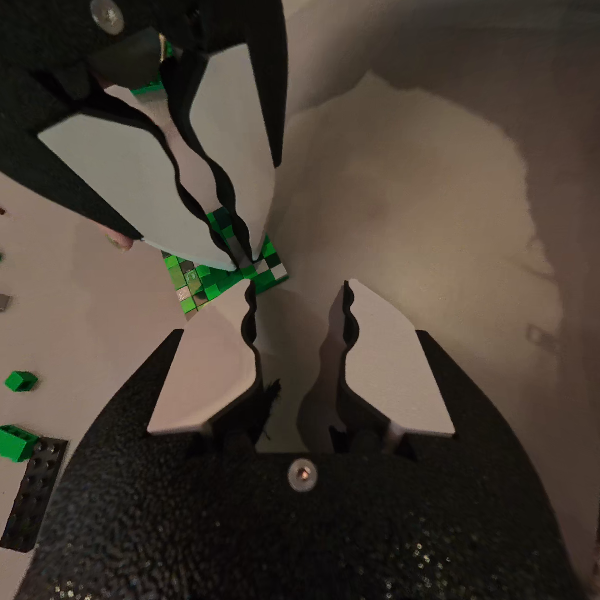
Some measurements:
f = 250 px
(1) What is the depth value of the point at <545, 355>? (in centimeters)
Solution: It's 12 centimeters away.
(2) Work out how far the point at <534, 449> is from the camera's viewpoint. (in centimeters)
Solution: The depth is 11 centimeters.
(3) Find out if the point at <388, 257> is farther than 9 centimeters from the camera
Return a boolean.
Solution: True
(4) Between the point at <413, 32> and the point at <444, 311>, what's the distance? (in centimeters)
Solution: Roughly 23 centimeters.
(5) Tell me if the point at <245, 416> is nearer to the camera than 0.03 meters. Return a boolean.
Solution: False
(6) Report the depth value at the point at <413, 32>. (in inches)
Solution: It's 8 inches away.
